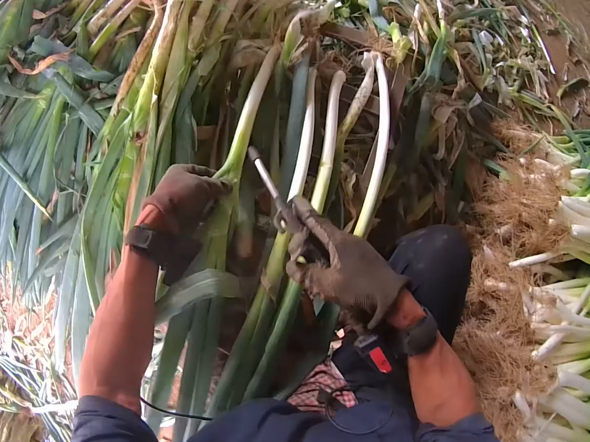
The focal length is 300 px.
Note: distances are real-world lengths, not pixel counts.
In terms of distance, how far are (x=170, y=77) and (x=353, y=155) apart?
1.729 feet

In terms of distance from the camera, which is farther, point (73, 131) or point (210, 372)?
point (73, 131)

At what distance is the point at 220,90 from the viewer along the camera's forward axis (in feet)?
1.887

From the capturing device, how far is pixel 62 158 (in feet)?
1.396

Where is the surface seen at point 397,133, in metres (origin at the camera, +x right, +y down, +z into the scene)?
(0.289, -0.231, 0.759)

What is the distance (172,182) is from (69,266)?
30.3cm

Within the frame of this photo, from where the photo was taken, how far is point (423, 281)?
0.348 metres

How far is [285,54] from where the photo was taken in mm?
524

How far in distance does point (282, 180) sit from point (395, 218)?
0.454 meters

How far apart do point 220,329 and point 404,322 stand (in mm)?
238

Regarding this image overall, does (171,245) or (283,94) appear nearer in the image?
(171,245)

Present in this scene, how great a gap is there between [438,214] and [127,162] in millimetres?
823

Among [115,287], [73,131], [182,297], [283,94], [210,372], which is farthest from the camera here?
[283,94]

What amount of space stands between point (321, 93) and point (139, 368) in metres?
0.572

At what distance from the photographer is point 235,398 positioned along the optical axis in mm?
353

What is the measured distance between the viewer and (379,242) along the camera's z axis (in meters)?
0.839

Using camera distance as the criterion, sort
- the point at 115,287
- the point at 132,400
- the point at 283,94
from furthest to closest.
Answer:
1. the point at 283,94
2. the point at 115,287
3. the point at 132,400

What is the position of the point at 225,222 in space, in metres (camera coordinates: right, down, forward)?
(-0.100, 0.003, 0.422)

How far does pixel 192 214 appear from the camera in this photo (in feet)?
1.232

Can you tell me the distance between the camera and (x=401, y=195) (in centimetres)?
83.3

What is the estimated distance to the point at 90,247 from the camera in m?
0.414

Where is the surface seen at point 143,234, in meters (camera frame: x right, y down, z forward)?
(-0.173, 0.017, 0.313)

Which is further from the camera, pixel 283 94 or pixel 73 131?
pixel 283 94
